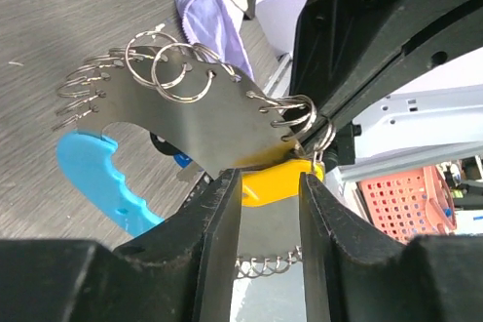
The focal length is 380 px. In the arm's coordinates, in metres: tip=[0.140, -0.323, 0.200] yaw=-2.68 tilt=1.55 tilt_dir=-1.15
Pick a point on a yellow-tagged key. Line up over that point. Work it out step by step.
Yellow-tagged key: at (275, 183)
Where the gripper would land: (2, 257)
Gap right in the image ≈ 0.025 m
Gap up in the image ≈ 0.012 m
Image right, in the arm's axes = (cos(yaw), sin(yaw)) = (cos(-2.68), sin(-2.68)) = (-0.895, -0.445)
Image up, in the arm's axes = (-sin(yaw), cos(yaw)) = (0.445, -0.895)
Move = gap right * image right + gap up * image up = 0.025 * (-0.895, -0.445) + 0.012 * (0.445, -0.895) = (-0.017, -0.022) m
New position = tip + move = (0.140, -0.323) + (-0.017, -0.022) = (0.123, -0.345) m
Length of the move = sqrt((-0.017)^2 + (-0.022)^2) = 0.028 m
Lined up already (within 0.02 m)? 0.028 >= 0.02, so no
